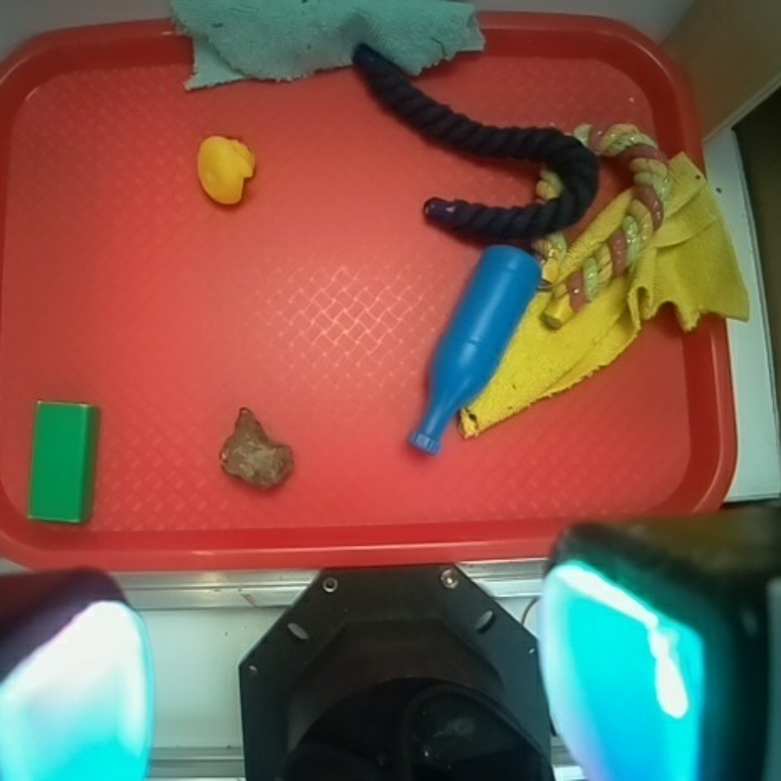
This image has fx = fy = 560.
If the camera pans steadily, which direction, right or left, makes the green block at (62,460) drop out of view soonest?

Right

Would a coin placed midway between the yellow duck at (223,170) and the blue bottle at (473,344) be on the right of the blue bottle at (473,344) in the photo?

No

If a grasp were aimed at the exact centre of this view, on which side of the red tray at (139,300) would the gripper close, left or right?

Right

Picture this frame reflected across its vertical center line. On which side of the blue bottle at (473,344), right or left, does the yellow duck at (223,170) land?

Right

